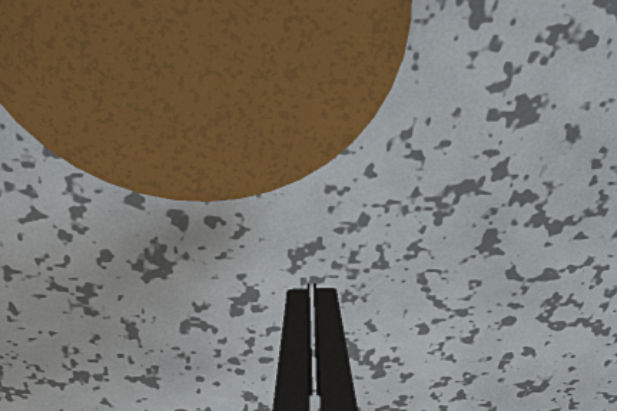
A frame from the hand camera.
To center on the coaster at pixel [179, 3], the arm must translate left.
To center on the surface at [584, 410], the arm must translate right.
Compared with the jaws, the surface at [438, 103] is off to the right.
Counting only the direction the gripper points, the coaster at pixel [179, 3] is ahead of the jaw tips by 4.3 cm.
